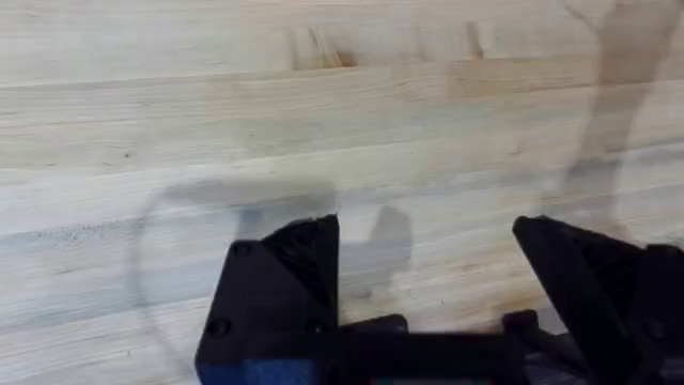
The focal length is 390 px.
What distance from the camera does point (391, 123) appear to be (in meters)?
0.453

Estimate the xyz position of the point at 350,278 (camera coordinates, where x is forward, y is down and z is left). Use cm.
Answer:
(44.1, 9.3, -1.3)

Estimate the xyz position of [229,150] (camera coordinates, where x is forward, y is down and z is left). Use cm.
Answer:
(41.3, -4.9, 11.6)

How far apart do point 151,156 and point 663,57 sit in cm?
67.7

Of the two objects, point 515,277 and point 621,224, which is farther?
point 621,224

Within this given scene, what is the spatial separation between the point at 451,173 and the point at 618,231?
0.845 ft

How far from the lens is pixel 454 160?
471 millimetres

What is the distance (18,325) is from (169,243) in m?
0.152

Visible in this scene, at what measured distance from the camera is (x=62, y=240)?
0.377 m

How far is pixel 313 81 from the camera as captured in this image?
433 mm

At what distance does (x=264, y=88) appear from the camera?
1.383 ft

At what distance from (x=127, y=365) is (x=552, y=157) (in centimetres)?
54.5

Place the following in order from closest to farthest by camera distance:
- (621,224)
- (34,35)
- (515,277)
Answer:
(34,35), (515,277), (621,224)

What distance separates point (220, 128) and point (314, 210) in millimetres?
132

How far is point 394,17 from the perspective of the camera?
0.455 meters

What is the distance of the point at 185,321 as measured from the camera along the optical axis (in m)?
0.402

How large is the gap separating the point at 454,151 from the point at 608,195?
0.233m

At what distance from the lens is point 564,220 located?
0.503 metres

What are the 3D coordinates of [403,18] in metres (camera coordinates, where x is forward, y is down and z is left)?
(0.458, -0.209, -0.076)

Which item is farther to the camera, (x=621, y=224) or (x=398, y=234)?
(x=621, y=224)

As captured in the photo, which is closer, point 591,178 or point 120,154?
point 120,154

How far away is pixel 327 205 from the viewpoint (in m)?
0.436

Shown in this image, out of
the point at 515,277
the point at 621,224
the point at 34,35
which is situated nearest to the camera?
the point at 34,35
